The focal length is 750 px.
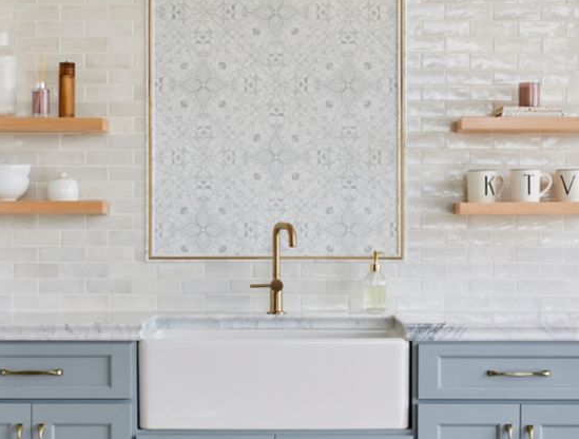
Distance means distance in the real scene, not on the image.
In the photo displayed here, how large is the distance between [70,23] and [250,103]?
34.4 inches

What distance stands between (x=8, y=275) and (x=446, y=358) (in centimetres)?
191

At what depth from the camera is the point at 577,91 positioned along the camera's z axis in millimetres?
3331

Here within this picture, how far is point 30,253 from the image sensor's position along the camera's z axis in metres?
3.32

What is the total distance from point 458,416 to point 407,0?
5.81 feet

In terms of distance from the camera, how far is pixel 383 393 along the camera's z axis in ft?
9.06

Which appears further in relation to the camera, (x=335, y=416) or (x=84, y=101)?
(x=84, y=101)

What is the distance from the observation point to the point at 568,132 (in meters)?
3.32

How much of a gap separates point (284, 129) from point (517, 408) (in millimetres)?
1488

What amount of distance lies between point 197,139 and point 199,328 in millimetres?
828

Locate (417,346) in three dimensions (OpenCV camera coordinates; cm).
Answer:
(47, 47, 279)

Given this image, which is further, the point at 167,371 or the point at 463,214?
the point at 463,214

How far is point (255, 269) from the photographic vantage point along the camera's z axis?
3328mm

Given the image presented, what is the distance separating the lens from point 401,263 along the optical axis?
3.33 metres

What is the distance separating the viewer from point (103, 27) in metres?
3.31

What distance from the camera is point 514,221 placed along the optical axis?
3.35 metres

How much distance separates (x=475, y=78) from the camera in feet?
10.9

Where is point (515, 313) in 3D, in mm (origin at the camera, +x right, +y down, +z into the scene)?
(966, 404, 3249)

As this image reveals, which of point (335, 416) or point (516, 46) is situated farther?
point (516, 46)

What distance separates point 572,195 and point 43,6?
243 cm

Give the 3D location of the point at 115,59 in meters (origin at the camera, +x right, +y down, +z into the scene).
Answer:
(-0.77, -0.71, 3.31)
